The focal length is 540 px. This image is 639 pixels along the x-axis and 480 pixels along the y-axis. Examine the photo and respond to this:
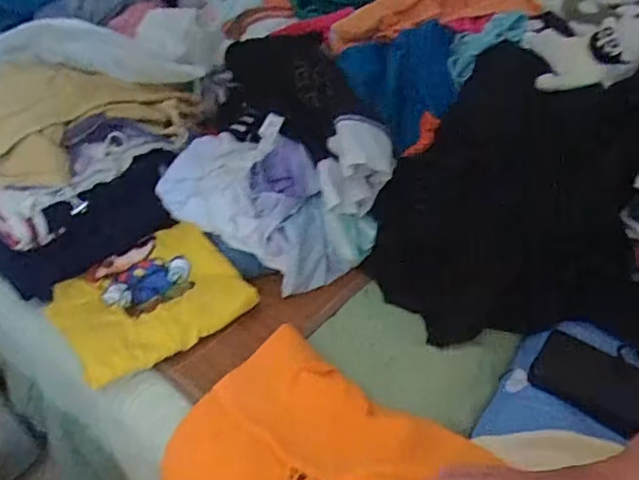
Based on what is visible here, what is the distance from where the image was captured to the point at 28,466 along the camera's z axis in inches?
36.70

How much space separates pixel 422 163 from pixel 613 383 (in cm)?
34.3

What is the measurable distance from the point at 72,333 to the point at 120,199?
0.209 meters

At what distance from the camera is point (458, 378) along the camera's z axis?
1.878 feet

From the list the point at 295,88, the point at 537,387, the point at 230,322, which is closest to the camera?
the point at 537,387

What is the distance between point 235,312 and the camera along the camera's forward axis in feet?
2.155

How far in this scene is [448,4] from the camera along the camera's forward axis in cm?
82.7

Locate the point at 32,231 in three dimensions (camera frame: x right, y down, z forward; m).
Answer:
(-0.339, -0.011, 0.631)

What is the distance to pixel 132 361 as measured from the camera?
1.977 ft

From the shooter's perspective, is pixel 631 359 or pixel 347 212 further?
pixel 347 212

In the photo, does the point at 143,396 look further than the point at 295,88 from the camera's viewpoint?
No

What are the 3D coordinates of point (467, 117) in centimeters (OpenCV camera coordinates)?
(19.8, -16.3, 71.8)

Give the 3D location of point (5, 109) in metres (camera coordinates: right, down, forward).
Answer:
(-0.375, -0.157, 0.638)

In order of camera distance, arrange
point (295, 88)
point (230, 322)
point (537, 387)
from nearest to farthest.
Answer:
point (537, 387) < point (230, 322) < point (295, 88)

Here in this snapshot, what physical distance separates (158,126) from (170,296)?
8.69 inches

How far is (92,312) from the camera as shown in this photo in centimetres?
64.3

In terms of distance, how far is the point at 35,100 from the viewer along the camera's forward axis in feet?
2.141

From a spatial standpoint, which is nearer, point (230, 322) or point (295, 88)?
point (230, 322)

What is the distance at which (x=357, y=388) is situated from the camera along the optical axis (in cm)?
56.6

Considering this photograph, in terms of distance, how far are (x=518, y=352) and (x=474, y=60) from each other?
396mm

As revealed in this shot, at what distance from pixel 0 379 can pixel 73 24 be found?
0.611 meters

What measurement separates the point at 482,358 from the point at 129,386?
38.4 cm

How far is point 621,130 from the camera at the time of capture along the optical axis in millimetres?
699
